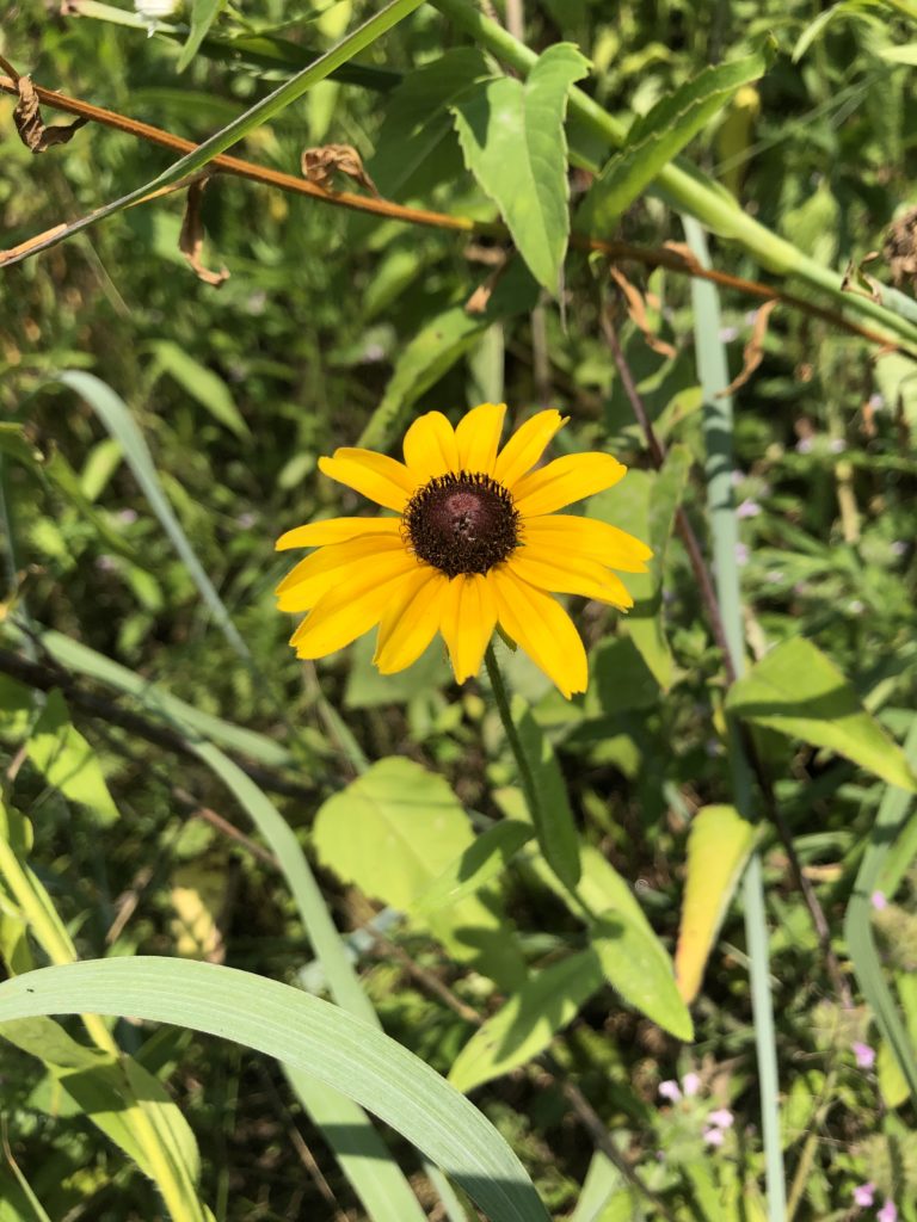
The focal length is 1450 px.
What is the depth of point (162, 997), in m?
0.211
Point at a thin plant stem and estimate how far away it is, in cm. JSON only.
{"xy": [727, 668], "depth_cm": 28.9}
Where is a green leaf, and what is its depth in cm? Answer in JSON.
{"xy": [149, 487], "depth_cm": 30.3}
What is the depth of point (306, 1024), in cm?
21.3
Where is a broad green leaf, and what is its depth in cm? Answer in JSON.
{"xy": [524, 153], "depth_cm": 23.9}
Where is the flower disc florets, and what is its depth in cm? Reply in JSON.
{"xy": [462, 523], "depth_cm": 22.8}
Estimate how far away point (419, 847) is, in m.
0.296
